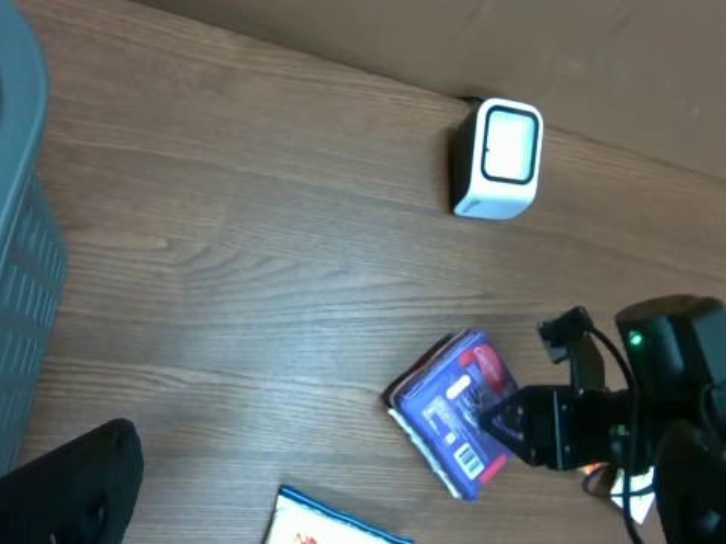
Along the camera's depth axis, how much farther is the spot at (268, 413) than the spot at (713, 500)?
(A) 0.074 meters
(B) 0.131 meters
(C) 0.233 meters
(D) 0.414 meters
(D)
What is the depth value of the spot at (333, 94)?
(A) 0.582 meters
(B) 0.924 meters
(A)
Work out how far the spot at (713, 500) is from the spot at (319, 64).
(A) 0.314 meters
(B) 0.593 meters
(B)
Roughly how much farther back than the spot at (339, 384) is the spot at (384, 79)?
(A) 0.207 meters
(B) 0.096 meters
(C) 0.141 meters
(B)
